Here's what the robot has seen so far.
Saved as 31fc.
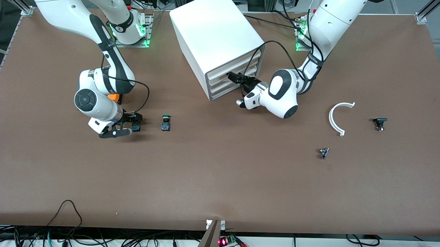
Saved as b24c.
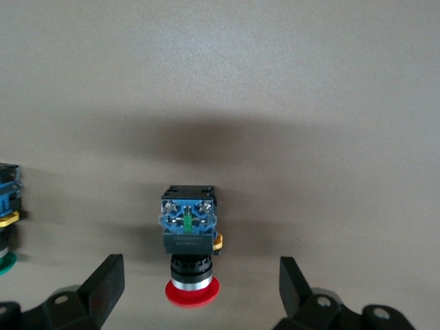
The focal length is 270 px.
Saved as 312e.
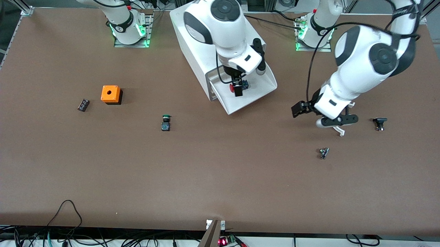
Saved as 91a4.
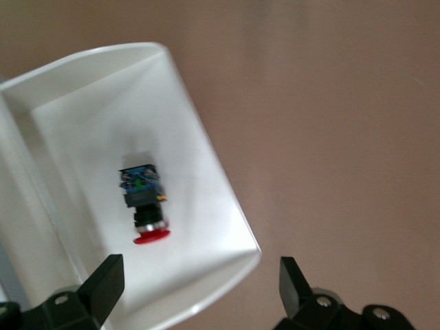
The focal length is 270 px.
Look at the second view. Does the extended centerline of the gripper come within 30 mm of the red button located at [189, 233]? Yes
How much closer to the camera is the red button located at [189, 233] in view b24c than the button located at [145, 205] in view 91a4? 128 mm
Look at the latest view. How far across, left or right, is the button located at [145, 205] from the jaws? Left 73 mm
